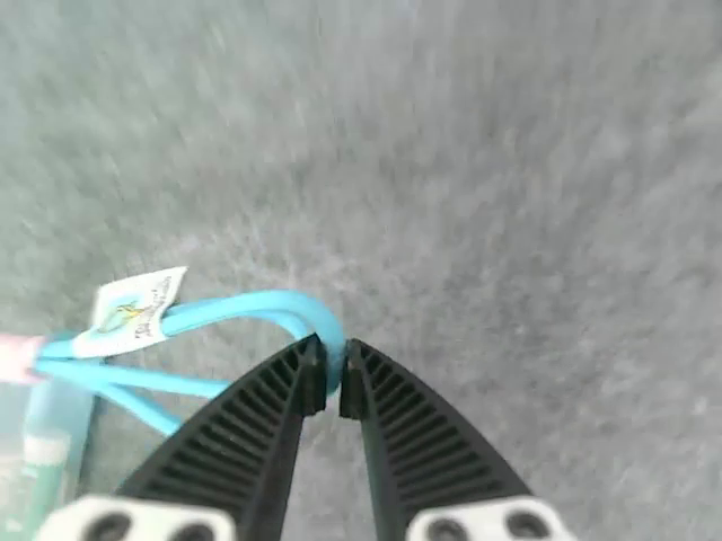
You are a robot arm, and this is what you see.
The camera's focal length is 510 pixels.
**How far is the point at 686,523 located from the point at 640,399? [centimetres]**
6.4 centimetres

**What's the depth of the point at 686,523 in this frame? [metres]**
0.252 metres

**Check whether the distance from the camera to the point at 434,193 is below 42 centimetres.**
yes

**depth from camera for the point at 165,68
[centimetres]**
28.2 centimetres

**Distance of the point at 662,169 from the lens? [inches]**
10.6 inches

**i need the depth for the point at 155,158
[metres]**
0.280 metres

